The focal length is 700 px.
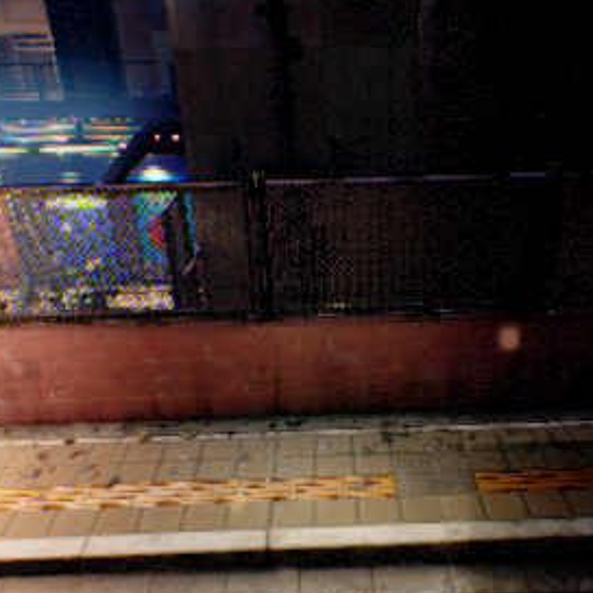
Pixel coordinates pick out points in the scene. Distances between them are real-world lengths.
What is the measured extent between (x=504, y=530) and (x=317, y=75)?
13.4 metres

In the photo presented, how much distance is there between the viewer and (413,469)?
587cm

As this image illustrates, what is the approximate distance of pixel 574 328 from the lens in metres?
6.43

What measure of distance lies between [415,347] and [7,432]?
158 inches

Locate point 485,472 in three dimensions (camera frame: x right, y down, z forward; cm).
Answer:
(164, 154, 574)

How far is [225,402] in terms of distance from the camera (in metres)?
6.81

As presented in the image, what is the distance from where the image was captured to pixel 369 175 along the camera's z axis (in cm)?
1725

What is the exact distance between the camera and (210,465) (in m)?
6.15

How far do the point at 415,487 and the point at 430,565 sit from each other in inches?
31.4

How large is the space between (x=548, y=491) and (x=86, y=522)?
12.4ft

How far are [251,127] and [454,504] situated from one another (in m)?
13.0

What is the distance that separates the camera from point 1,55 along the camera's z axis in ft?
160

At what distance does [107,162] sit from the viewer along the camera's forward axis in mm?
29447

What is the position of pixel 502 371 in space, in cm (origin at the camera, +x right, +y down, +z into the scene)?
(201, 76, 660)

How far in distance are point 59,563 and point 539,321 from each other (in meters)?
4.61

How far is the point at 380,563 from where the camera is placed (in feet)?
16.4

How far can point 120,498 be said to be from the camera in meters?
5.73

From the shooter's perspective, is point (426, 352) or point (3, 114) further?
point (3, 114)

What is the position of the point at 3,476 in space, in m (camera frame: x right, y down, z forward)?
(-2.56, 1.63, 6.18)

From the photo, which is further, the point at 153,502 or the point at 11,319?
the point at 11,319

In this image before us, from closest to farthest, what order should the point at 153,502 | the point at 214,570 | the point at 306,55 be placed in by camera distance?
1. the point at 214,570
2. the point at 153,502
3. the point at 306,55

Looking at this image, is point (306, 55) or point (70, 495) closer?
point (70, 495)

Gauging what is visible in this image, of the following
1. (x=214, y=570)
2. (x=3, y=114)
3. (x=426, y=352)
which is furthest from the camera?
(x=3, y=114)
